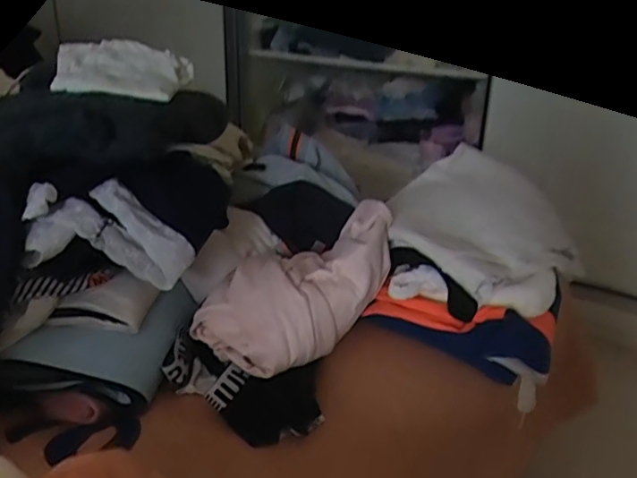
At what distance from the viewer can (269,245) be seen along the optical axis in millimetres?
762

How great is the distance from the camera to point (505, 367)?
26.04 inches

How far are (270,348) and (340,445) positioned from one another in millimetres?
107

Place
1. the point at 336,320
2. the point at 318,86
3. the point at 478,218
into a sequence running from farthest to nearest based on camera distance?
the point at 318,86
the point at 478,218
the point at 336,320

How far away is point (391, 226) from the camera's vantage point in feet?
2.116

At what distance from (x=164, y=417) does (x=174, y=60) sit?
0.466m

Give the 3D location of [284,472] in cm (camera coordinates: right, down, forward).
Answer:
(-2.9, 19.4, 48.1)

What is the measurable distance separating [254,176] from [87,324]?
1.077 feet

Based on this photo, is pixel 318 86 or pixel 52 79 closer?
pixel 52 79

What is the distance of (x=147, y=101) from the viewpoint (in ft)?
2.146

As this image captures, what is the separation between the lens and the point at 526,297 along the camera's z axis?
2.250ft

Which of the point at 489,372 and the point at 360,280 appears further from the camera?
the point at 489,372

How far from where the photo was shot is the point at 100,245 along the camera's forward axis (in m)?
0.549

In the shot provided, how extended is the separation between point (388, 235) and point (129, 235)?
27.8 centimetres

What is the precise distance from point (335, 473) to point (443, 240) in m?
0.310

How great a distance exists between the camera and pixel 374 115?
5.888ft

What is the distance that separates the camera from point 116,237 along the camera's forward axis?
565 millimetres

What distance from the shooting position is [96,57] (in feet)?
2.361

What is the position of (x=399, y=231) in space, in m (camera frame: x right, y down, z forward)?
(0.091, -0.009, 0.646)

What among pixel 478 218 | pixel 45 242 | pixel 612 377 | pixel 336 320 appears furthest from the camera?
pixel 612 377

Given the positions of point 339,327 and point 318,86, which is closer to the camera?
point 339,327

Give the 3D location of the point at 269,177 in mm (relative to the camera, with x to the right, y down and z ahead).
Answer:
(-69, -87, 815)

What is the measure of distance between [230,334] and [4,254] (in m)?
0.228
